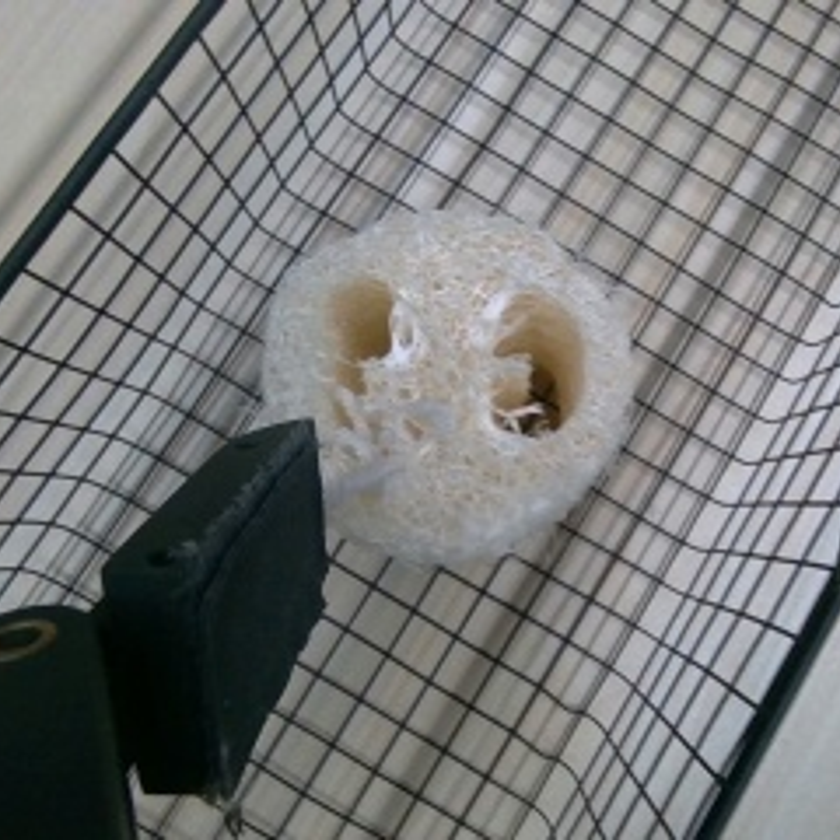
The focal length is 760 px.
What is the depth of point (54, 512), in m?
0.193
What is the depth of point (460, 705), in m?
0.196
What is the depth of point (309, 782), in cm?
19.0
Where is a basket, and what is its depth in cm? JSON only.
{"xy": [792, 162], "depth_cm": 21.7}
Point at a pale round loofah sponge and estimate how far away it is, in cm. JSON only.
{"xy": [449, 341], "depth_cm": 12.5}
